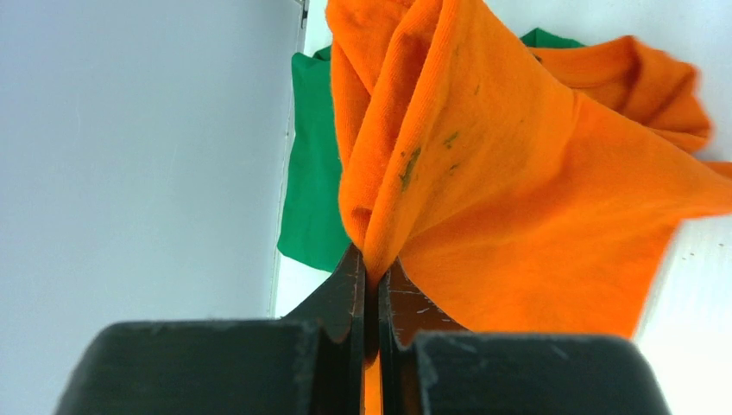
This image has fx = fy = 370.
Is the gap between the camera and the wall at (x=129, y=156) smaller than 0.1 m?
no
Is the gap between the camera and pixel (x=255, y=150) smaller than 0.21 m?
no
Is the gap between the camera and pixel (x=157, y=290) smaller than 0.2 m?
no
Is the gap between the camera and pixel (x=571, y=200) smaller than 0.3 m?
yes
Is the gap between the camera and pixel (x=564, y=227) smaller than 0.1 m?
no
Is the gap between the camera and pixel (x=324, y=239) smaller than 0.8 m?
yes
